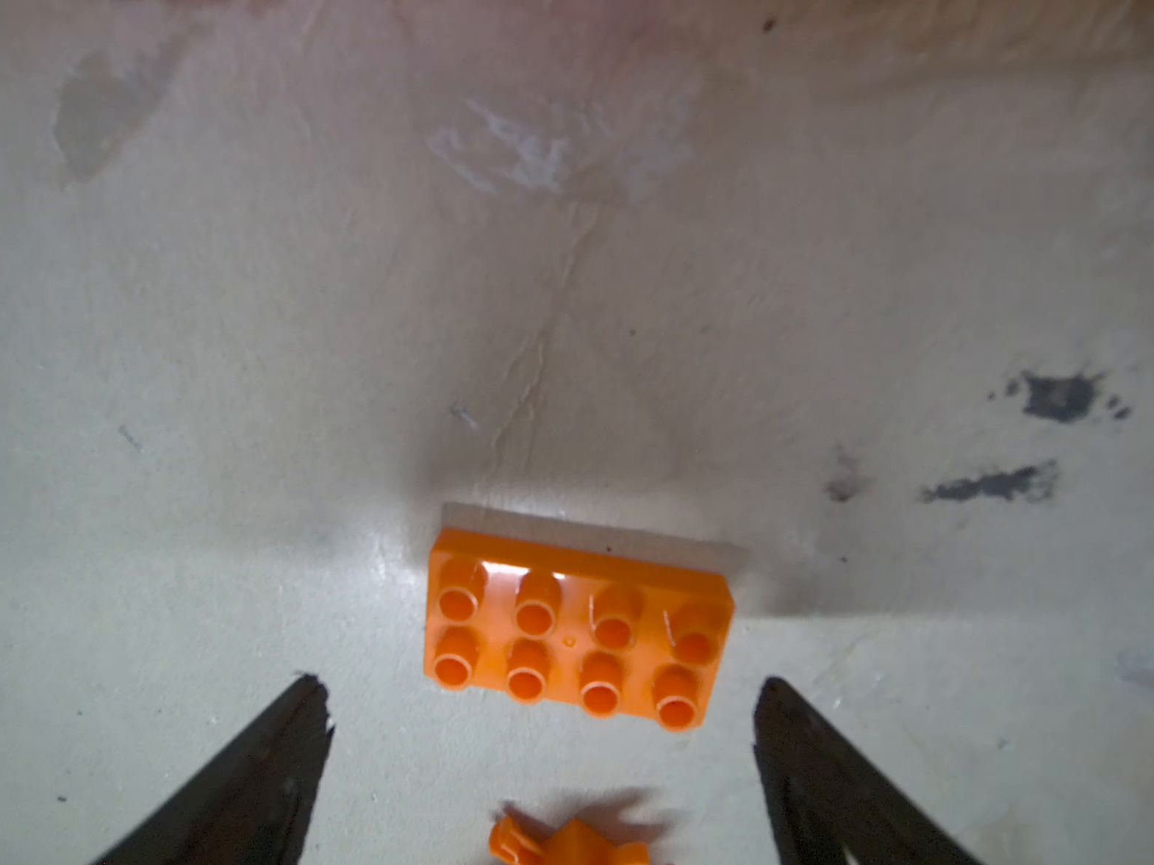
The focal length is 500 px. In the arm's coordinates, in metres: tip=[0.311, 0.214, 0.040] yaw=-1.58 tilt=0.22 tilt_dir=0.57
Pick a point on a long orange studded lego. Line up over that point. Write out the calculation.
Long orange studded lego: pixel (600, 632)
Spot straight below the gripper: (542, 670)
Gap right in the picture ≈ 0.013 m
Gap up in the picture ≈ 0.009 m
Picture right, in the arm's axes = (cos(yaw), sin(yaw)) = (cos(-1.58), sin(-1.58)) = (-0.009, -1.000)
Picture up, in the arm's axes = (-sin(yaw), cos(yaw)) = (1.000, -0.009)
Move = gap right * picture right + gap up * picture up = 0.013 * (-0.009, -1.000) + 0.009 * (1.000, -0.009) = (0.009, -0.013) m
Goal = tip + move = (0.311, 0.214) + (0.009, -0.013) = (0.320, 0.201) m
Distance to move = sqrt(0.009^2 + (-0.013)^2) = 0.016 m
Lined up before the move (within 0.02 m)? 0.016 < 0.02, so yes
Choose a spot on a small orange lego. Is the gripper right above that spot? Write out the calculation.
Small orange lego: pixel (575, 855)
Spot straight below the gripper: (542, 670)
Gap right in the picture ≈ 0.009 m
Gap up in the picture ≈ -0.059 m
Picture right, in the arm's axes = (cos(yaw), sin(yaw)) = (cos(-1.58), sin(-1.58)) = (-0.009, -1.000)
Picture up, in the arm's axes = (-sin(yaw), cos(yaw)) = (1.000, -0.009)
Move = gap right * picture right + gap up * picture up = 0.009 * (-0.009, -1.000) + (-0.059) * (1.000, -0.009) = (-0.059, -0.008) m
Goal = tip + move = (0.311, 0.214) + (-0.059, -0.008) = (0.252, 0.206) m
Distance to move = sqrt((-0.059)^2 + (-0.008)^2) = 0.060 m
Lined up (within 0.02 m)? 0.060 >= 0.02, so no
